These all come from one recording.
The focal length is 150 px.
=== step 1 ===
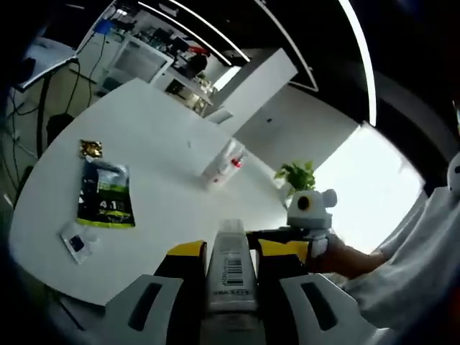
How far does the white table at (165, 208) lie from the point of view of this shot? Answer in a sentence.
From where the picture was taken, the white table at (165, 208) is about 32 centimeters away.
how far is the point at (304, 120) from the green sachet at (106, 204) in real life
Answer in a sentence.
As the crow flies, the green sachet at (106, 204) to the point at (304, 120) is 354 centimeters.
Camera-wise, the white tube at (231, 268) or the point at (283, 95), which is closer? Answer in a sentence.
Comparing the white tube at (231, 268) and the point at (283, 95), the smaller distance from the camera belongs to the white tube at (231, 268).
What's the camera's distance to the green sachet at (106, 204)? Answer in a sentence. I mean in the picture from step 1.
The camera's distance to the green sachet at (106, 204) comes out to 20 centimeters.
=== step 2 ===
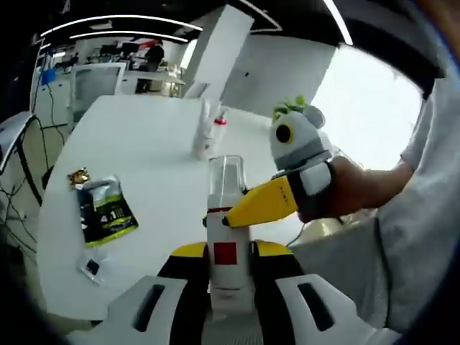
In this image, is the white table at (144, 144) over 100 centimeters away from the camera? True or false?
False.
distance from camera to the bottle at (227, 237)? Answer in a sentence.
The bottle at (227, 237) sits 9 centimeters from the camera.
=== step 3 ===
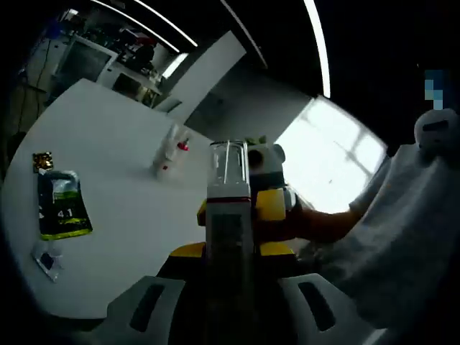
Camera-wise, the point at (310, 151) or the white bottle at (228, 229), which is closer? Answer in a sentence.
Out of the point at (310, 151) and the white bottle at (228, 229), closest to the camera is the white bottle at (228, 229).
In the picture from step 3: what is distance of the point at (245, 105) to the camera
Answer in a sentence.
The point at (245, 105) lies at roughly 316 centimeters from the camera.
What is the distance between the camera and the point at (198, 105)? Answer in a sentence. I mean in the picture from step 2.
The point at (198, 105) has a depth from the camera of 103 centimeters.
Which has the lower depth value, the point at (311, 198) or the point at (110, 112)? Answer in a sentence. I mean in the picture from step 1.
Between the point at (311, 198) and the point at (110, 112), the one closer to the camera is the point at (311, 198).
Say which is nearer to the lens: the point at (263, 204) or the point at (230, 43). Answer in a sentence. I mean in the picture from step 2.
The point at (263, 204) and the point at (230, 43) differ in depth, and the closer of them is the point at (263, 204).
